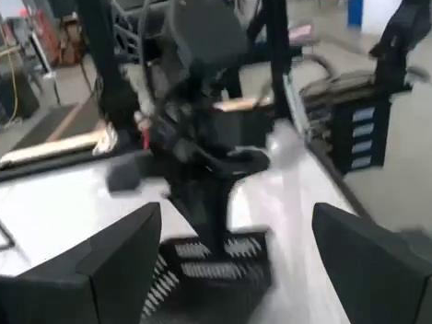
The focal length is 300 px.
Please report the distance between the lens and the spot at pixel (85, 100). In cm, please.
The camera is 359.8 centimeters from the spot at pixel (85, 100).
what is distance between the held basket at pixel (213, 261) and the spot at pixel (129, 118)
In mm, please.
Looks like 437 millimeters.
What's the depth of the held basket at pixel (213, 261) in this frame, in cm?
I'd say 29.6 centimeters.
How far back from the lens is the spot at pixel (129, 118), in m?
Around 0.642 meters.
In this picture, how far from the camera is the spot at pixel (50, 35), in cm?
That's 379.1 centimeters.
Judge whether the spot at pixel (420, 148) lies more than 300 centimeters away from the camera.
no
